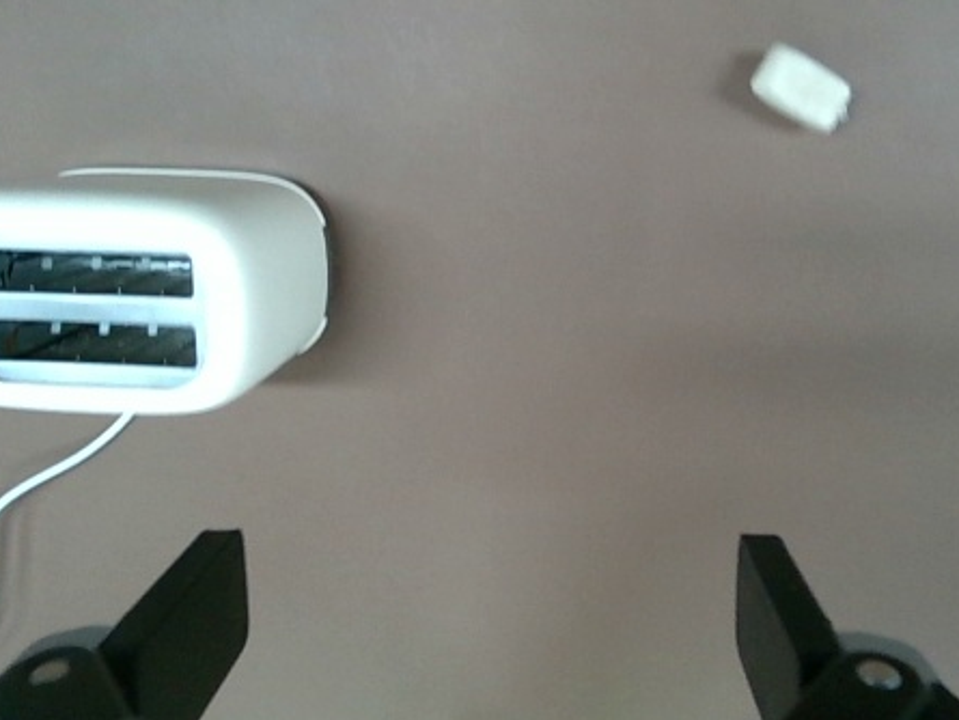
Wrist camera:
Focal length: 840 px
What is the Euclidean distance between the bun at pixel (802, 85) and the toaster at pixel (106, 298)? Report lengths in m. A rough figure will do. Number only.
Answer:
0.46
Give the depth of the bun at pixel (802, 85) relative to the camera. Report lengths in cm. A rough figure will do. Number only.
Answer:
55
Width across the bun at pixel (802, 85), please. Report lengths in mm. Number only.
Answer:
41
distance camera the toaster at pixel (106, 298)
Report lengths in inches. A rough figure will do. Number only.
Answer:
20
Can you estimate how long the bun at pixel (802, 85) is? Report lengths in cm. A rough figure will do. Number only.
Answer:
7
